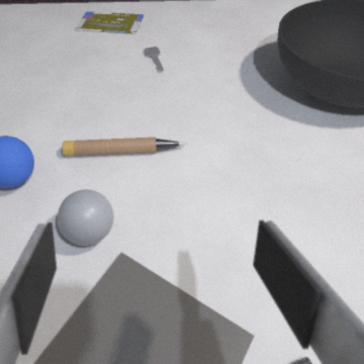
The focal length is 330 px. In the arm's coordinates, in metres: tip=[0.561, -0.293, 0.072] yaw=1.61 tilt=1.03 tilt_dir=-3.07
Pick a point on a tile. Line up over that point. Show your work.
Tile: pixel (145, 324)
Going straight down, the gripper lands at: (156, 315)
Gap right in the image ≈ -0.008 m
Gap up in the image ≈ -0.006 m
Image right, in the arm's axes = (cos(yaw), sin(yaw)) = (cos(1.61), sin(1.61)) = (-0.039, 0.999)
Image up, in the arm's axes = (-sin(yaw), cos(yaw)) = (-0.999, -0.039)
Move = gap right × image right + gap up × image up = -0.008 × (-0.039, 0.999) + (-0.006) × (-0.999, -0.039) = (0.006, -0.008) m
New position = tip + move = (0.561, -0.293) + (0.006, -0.008) = (0.567, -0.301) m
Length of the move = √(0.006² + (-0.008)²) = 0.010 m
Lined up before moving (within 0.02 m)? 0.010 < 0.02, so yes
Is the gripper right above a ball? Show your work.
Ball: pixel (85, 217)
Going straight down, the gripper lands at: (156, 315)
Gap right in the image ≈ -0.044 m
Gap up in the image ≈ 0.054 m
Image right, in the arm's axes = (cos(yaw), sin(yaw)) = (cos(1.61), sin(1.61)) = (-0.039, 0.999)
Image up, in the arm's axes = (-sin(yaw), cos(yaw)) = (-0.999, -0.039)
Move = gap right × image right + gap up × image up = -0.044 × (-0.039, 0.999) + 0.054 × (-0.999, -0.039) = (-0.052, -0.046) m
New position = tip + move = (0.561, -0.293) + (-0.052, -0.046) = (0.509, -0.339) m
Length of the move = √((-0.052)² + (-0.046)²) = 0.069 m
Lined up (within 0.02 m)? 0.069 ≥ 0.02, so no
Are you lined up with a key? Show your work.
Key: pixel (154, 56)
Going straight down, the gripper lands at: (156, 315)
Gap right in the image ≈ 0.015 m
Gap up in the image ≈ 0.297 m
Image right, in the arm's axes = (cos(yaw), sin(yaw)) = (cos(1.61), sin(1.61)) = (-0.039, 0.999)
Image up, in the arm's axes = (-sin(yaw), cos(yaw)) = (-0.999, -0.039)
Move = gap right × image right + gap up × image up = 0.015 × (-0.039, 0.999) + 0.297 × (-0.999, -0.039) = (-0.297, 0.003) m
New position = tip + move = (0.561, -0.293) + (-0.297, 0.003) = (0.264, -0.290) m
Length of the move = √((-0.297)² + 0.003²) = 0.297 m
Lined up (within 0.02 m)? 0.297 ≥ 0.02, so no
